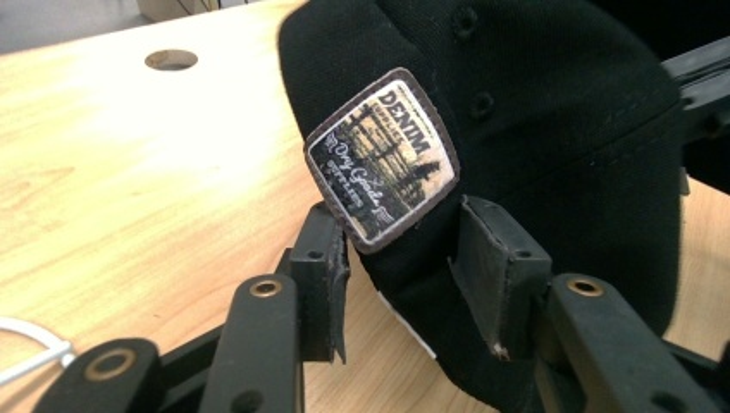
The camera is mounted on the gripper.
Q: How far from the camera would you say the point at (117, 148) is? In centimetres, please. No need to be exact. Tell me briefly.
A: 28 centimetres or so.
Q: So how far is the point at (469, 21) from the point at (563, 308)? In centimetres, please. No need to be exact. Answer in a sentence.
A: My estimate is 9 centimetres.
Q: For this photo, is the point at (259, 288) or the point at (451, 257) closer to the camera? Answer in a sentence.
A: I'd say the point at (259, 288).
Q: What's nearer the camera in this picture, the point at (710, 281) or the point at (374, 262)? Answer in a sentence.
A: I'd say the point at (374, 262).
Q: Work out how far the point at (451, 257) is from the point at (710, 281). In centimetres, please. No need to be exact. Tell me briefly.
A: Close to 26 centimetres.
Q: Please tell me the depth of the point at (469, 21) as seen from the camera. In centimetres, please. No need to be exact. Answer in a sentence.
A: I'd estimate 11 centimetres.
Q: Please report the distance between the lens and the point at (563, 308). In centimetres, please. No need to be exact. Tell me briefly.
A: Around 6 centimetres.
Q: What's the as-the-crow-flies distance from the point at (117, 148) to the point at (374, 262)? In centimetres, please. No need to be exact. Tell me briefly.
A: Approximately 25 centimetres.
